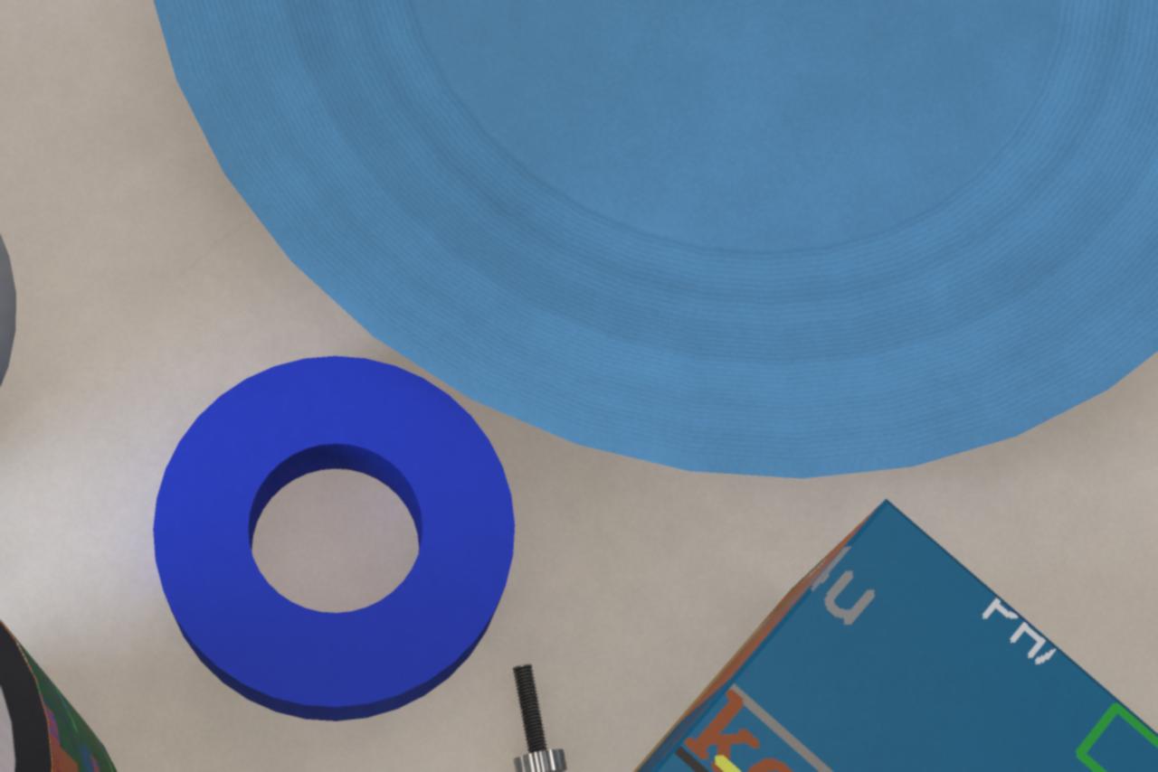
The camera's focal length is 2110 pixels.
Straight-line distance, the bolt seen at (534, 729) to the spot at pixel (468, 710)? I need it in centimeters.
1.4 cm
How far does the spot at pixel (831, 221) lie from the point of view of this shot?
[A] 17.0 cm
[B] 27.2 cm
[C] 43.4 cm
C
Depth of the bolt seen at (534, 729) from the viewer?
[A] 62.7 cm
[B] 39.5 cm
B
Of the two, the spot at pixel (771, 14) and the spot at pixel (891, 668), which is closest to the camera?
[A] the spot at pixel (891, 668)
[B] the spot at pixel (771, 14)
A
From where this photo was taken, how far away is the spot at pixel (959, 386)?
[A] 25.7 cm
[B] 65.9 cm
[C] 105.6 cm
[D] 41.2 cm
D
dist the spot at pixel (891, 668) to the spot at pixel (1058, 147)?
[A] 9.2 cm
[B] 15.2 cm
B
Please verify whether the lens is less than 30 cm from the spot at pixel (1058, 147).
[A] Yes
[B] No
B
